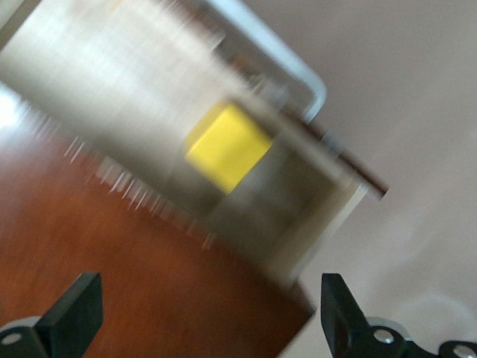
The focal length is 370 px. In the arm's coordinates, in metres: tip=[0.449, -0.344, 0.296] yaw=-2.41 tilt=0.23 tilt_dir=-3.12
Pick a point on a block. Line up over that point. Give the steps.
Block: pixel (227, 147)
Going straight down, the gripper lands at: (187, 164)
Error right in the image: about 0.032 m
Error up in the image: about 0.022 m
Image right, in the arm's axes = (cos(yaw), sin(yaw)) = (cos(-2.41), sin(-2.41)) = (-0.744, -0.668)
Image up, in the arm's axes = (-sin(yaw), cos(yaw)) = (0.668, -0.744)
Move = error right * image right + error up * image up = 0.032 * (-0.744, -0.668) + 0.022 * (0.668, -0.744) = (-0.009, -0.038) m
New position = tip + move = (0.449, -0.344) + (-0.009, -0.038) = (0.440, -0.382) m
Distance to move = sqrt((-0.009)^2 + (-0.038)^2) = 0.039 m
Already lined up (within 0.02 m)? 0.039 >= 0.02, so no
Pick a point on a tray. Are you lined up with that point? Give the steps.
Tray: pixel (97, 68)
Going straight down, the gripper lands at: (187, 164)
Error right in the image: about -0.070 m
Error up in the image: about 0.087 m
Image right, in the arm's axes = (cos(yaw), sin(yaw)) = (cos(-2.41), sin(-2.41)) = (-0.744, -0.668)
Image up, in the arm's axes = (-sin(yaw), cos(yaw)) = (0.668, -0.744)
Move = error right * image right + error up * image up = -0.070 * (-0.744, -0.668) + 0.087 * (0.668, -0.744) = (0.110, -0.018) m
New position = tip + move = (0.449, -0.344) + (0.110, -0.018) = (0.559, -0.362) m
Distance to move = sqrt(0.110^2 + (-0.018)^2) = 0.111 m
Lined up (within 0.02 m)? 0.111 >= 0.02, so no
